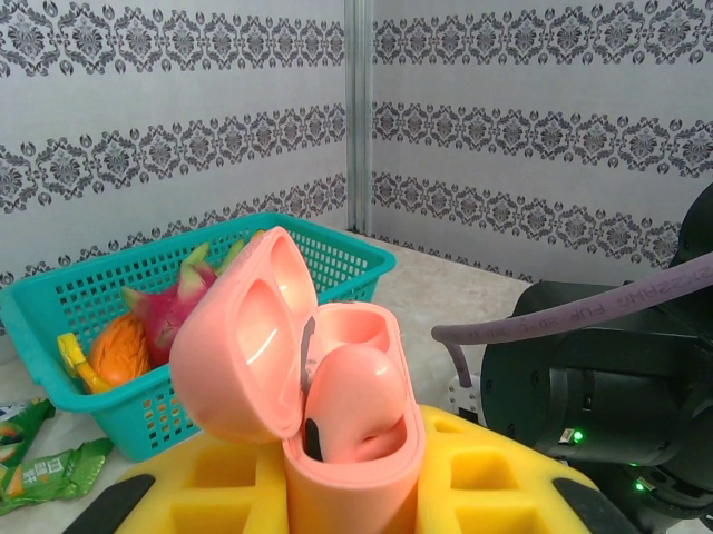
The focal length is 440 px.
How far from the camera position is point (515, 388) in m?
0.176

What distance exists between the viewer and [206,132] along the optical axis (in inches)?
24.75

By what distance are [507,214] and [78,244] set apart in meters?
0.635

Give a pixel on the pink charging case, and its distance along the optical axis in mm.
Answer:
(354, 445), 64 mm

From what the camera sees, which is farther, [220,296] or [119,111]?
[119,111]

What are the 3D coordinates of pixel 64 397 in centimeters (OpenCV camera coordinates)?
(-19.6, 8.7, 29.8)

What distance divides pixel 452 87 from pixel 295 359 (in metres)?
0.743

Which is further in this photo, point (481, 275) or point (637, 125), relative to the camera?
point (481, 275)

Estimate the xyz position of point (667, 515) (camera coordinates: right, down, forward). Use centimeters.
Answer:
(14.9, 11.4, 20.2)

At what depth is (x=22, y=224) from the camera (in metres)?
0.483

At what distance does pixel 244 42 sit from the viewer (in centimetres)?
63.5

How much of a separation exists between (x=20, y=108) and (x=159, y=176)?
0.168m

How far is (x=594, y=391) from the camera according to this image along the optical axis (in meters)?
0.156

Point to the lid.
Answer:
(240,339)

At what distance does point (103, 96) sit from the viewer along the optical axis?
512 millimetres

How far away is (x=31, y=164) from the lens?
47.5 centimetres

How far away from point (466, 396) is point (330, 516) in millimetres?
223

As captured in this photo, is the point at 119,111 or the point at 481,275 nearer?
the point at 119,111

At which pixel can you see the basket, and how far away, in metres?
[154, 418], 0.350 metres

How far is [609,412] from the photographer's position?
15.6 cm
